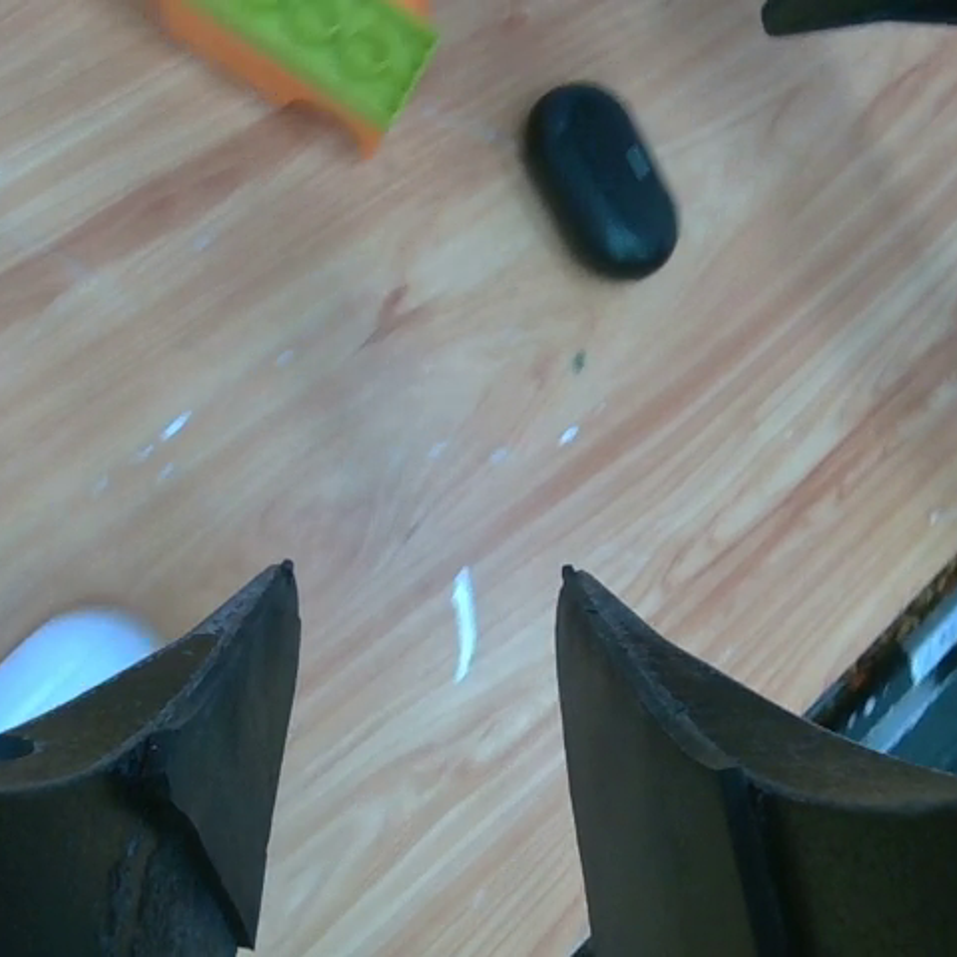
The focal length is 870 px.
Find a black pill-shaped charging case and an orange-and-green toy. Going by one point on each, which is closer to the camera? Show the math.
Black pill-shaped charging case: at (587, 154), depth ≈ 27.3 cm
Orange-and-green toy: at (335, 54), depth ≈ 23.8 cm
Compare the depths: 23.8 < 27.3
Closer: orange-and-green toy
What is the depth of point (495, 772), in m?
0.275
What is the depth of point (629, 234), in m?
0.275
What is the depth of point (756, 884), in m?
0.061
